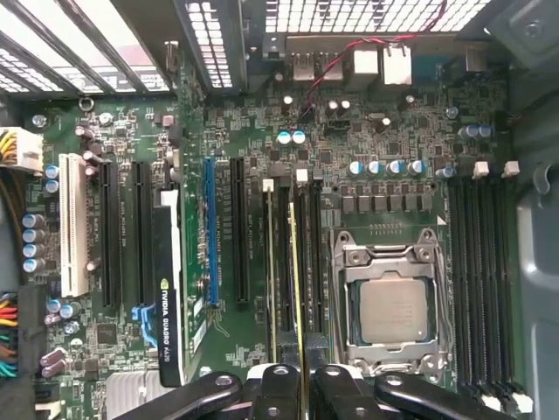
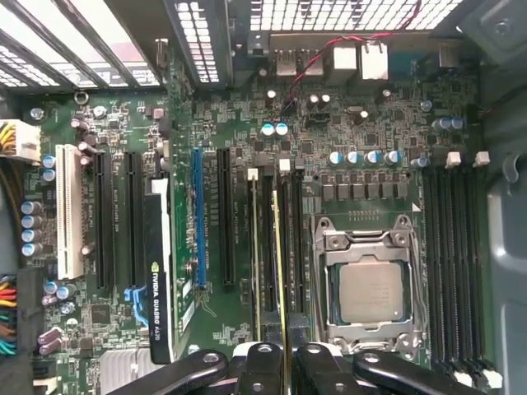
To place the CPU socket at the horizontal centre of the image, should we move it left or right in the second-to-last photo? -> Left.
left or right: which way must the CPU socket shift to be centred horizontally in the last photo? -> Left.
